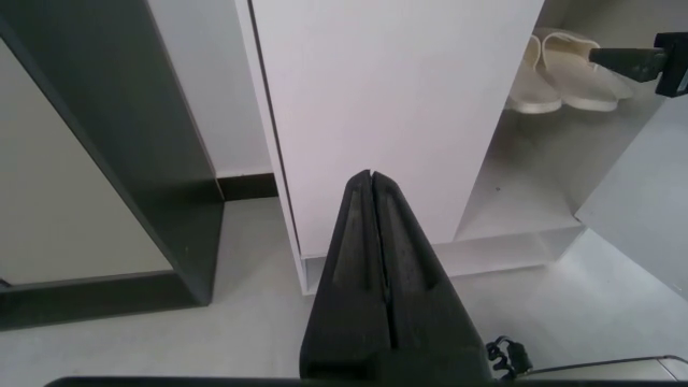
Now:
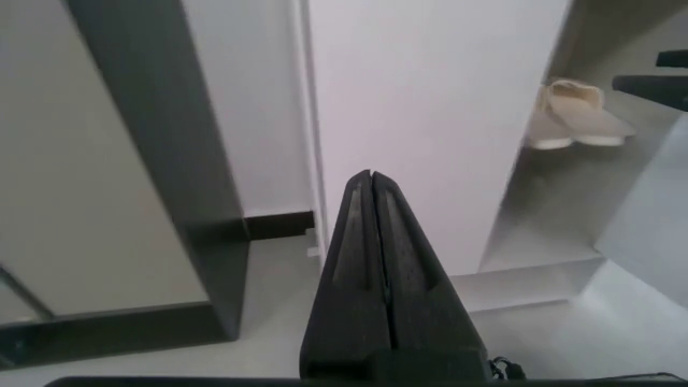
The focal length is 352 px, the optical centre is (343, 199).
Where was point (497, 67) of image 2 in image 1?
[476, 18]
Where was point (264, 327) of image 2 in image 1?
[238, 291]
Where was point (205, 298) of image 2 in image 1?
[169, 267]
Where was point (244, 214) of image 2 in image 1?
[216, 174]
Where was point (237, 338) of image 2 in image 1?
[209, 302]
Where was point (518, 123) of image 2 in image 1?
[500, 84]
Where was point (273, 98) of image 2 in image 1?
[238, 48]
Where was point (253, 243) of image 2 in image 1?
[227, 204]
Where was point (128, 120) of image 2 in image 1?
[44, 79]
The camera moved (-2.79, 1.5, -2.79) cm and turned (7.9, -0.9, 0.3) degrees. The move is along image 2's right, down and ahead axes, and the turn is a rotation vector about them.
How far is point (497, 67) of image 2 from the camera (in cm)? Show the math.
Same point in image 1: (476, 18)
Lens distortion: small
Corrected for the turn = (476, 18) rotated by (-7.9, 0.9, -0.3) degrees = (474, 74)
Shift in x = 474 − 497 = -23 px
Pixels from centre = 474 − 343 = 131 px
Depth = (focal length × move right − pixels from centre × move ahead) ÷ shift = (352 × (-2.79) − 131 × (-2.79)) ÷ (-23) = (-982.08 − (-365.49)) ÷ (-23) = -616.59 ÷ (-23) = 26.8 cm
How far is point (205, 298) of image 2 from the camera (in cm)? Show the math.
Same point in image 1: (169, 267)
Lens distortion: small
Corrected for the turn = (169, 267) rotated by (-7.9, 0.9, -0.3) degrees = (170, 319)
Shift in x = 170 − 205 = -35 px
Pixels from centre = 170 − 343 = -173 px
Depth = (focal length × move right − pixels from centre × move ahead) ÷ shift = (352 × (-2.79) − (-173) × (-2.79)) ÷ (-35) = (-982.08 − 482.67) ÷ (-35) = -1464.75 ÷ (-35) = 41.9 cm
